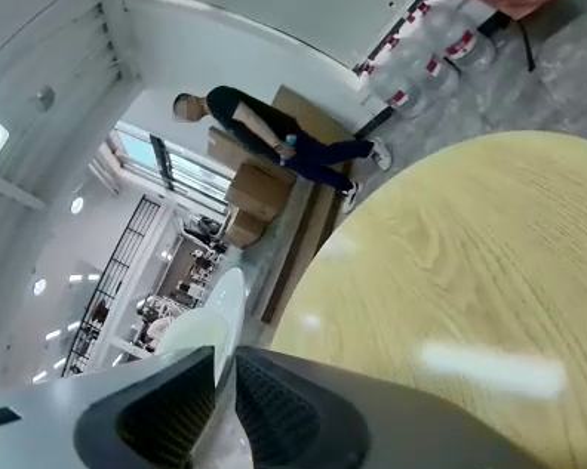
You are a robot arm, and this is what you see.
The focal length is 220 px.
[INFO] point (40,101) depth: 75.0 centimeters
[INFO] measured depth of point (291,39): 157.7 centimeters
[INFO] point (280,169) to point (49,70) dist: 256.2 centimeters
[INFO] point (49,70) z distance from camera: 86.7 centimeters
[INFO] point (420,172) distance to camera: 32.6 centimeters
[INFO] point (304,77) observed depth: 176.2 centimeters
